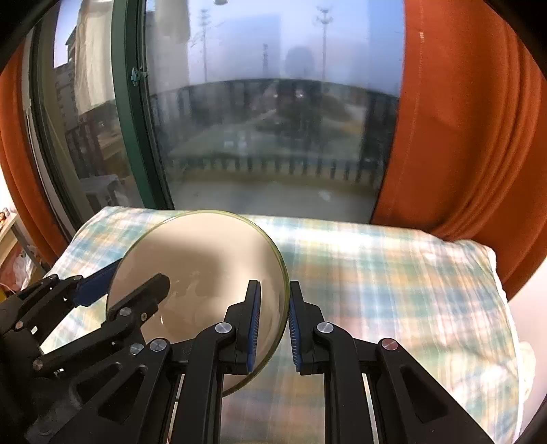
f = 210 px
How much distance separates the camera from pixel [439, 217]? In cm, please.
36.2 centimetres

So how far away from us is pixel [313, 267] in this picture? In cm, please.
35.7 centimetres

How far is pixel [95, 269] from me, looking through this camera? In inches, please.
13.1 inches

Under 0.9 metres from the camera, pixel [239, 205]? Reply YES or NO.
YES

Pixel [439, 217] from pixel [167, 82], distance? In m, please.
0.776 metres

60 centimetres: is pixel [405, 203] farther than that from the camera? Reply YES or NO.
NO

